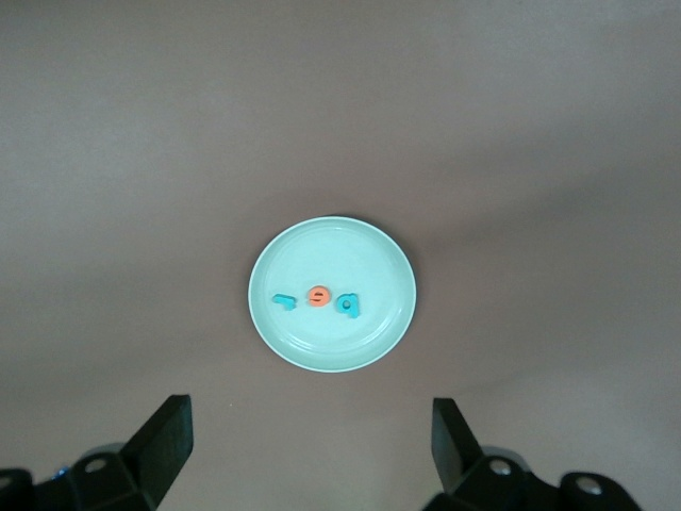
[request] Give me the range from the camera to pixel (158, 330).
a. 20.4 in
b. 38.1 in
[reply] a. 20.4 in
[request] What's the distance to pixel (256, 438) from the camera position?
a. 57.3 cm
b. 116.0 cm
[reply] a. 57.3 cm
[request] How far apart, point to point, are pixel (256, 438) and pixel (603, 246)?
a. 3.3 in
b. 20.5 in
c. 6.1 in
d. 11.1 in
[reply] b. 20.5 in
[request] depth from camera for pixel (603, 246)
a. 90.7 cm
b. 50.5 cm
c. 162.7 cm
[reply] b. 50.5 cm
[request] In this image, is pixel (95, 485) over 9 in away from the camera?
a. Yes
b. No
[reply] b. No
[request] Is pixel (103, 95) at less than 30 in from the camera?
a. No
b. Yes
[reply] b. Yes
